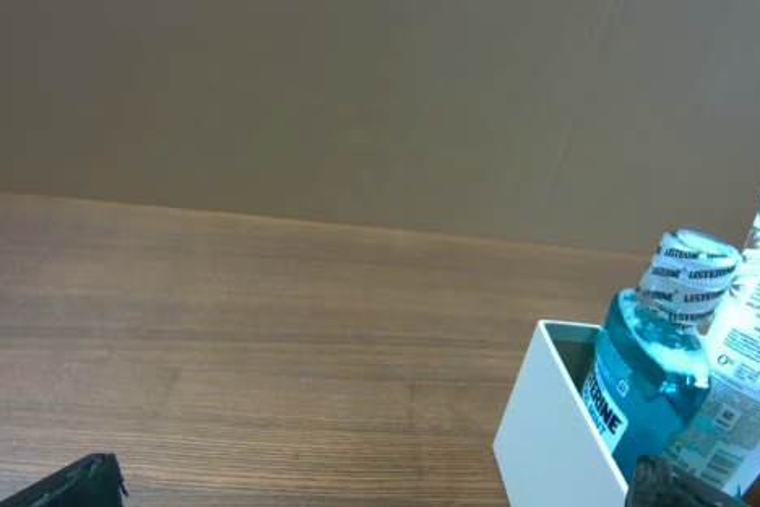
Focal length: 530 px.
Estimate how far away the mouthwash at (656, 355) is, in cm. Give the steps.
Real size ≈ 5.0 cm
Edge pixels: (597, 339), (708, 369)
Size in pixels = √((708 − 597)² + (369 − 339)²) = 115 px
Distance = focal length × real size / size in pixels = 530 × 5.0 / 115 = 23.0 cm
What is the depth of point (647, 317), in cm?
23.7
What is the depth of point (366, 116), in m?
0.552
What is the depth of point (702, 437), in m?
0.285
